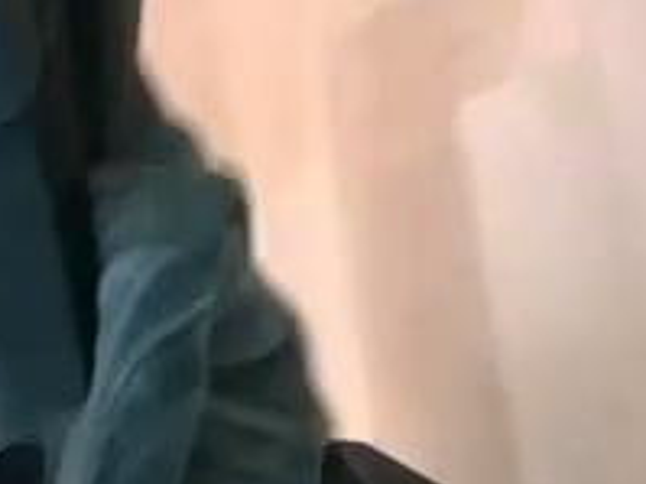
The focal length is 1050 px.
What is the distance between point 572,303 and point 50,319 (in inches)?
9.55

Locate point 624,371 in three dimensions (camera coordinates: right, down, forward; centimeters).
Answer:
(8.7, 3.9, 33.6)

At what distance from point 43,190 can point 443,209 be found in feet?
0.859

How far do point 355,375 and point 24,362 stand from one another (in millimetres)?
254

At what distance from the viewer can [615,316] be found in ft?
1.120

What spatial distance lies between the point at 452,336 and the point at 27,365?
0.806 ft

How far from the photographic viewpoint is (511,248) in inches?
14.38

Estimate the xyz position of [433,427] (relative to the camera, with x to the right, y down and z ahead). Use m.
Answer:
(0.035, 0.062, 0.362)

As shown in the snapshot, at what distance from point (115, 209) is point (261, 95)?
31.0cm

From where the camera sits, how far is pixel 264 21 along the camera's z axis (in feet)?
1.479

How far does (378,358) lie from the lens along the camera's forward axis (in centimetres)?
38.0

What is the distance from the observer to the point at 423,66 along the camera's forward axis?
40.3 centimetres

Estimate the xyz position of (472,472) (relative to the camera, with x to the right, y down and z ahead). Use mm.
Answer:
(46, 75, 352)

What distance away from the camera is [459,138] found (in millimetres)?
387

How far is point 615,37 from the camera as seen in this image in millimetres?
366

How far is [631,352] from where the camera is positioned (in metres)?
0.336

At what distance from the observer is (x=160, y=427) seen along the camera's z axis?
0.122 meters

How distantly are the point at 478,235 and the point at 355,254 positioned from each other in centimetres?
4.7
